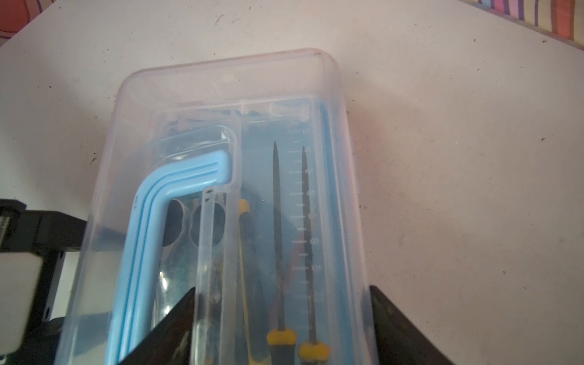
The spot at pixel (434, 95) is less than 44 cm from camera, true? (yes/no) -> Yes
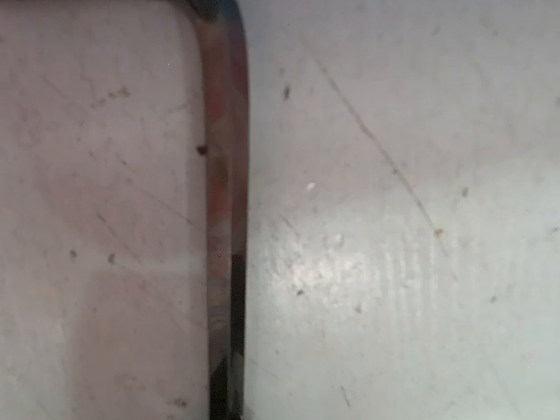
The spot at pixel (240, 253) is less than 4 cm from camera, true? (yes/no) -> No
